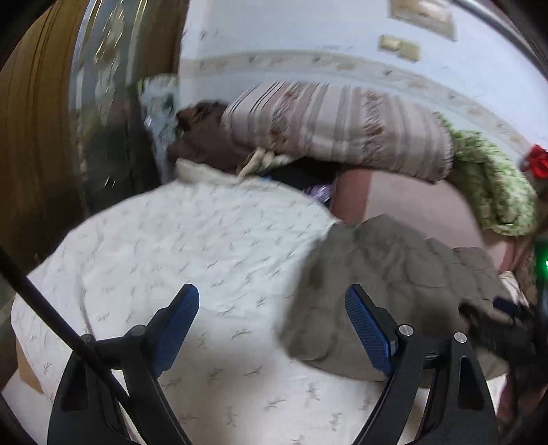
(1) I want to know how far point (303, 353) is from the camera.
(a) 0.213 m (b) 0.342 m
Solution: (a) 0.213 m
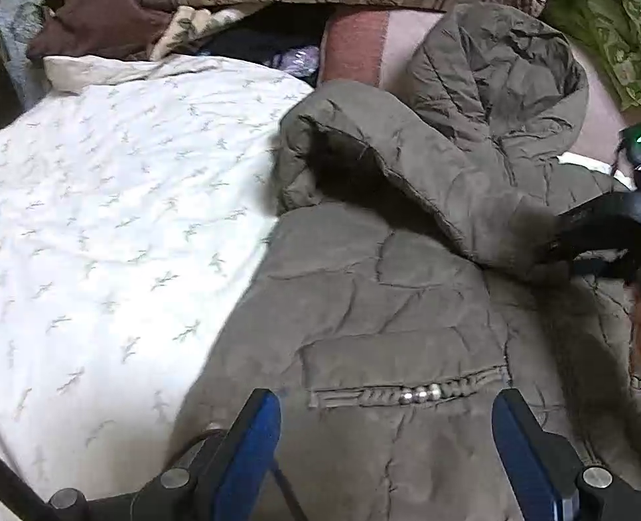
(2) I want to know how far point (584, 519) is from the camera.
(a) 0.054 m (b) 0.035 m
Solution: (a) 0.054 m
